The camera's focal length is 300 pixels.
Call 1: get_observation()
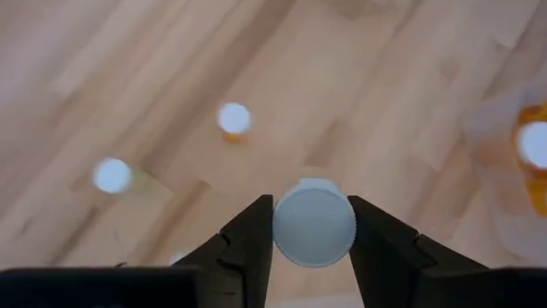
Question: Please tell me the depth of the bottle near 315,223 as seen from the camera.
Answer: 8.7 centimetres

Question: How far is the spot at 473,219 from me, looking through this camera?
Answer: 33.3 centimetres

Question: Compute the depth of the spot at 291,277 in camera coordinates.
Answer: 29.5 centimetres

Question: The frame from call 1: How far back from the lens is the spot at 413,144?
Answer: 33.6 centimetres

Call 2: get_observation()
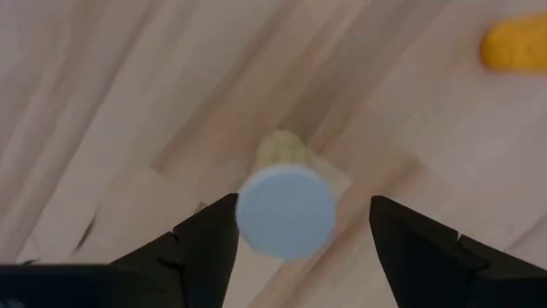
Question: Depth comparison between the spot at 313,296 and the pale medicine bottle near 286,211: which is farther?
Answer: the spot at 313,296

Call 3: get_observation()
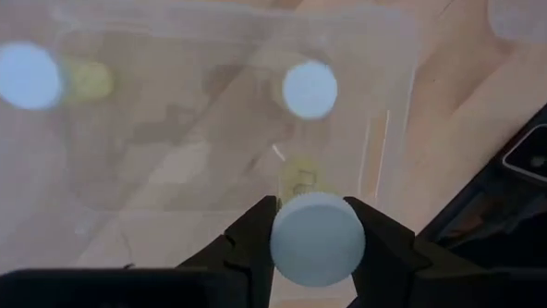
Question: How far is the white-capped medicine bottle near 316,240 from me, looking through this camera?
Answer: 8.4 centimetres

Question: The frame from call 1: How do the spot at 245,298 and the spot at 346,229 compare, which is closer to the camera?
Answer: the spot at 245,298

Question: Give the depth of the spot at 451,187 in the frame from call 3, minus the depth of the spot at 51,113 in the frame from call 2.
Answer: 11.9 centimetres

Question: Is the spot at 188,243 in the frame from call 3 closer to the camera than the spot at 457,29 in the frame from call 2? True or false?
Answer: false

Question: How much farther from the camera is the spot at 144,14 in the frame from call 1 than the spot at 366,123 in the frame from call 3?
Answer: 8.0 centimetres

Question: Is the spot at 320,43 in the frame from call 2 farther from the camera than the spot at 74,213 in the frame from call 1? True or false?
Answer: false

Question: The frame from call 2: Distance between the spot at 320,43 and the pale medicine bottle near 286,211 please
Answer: 7.7 centimetres

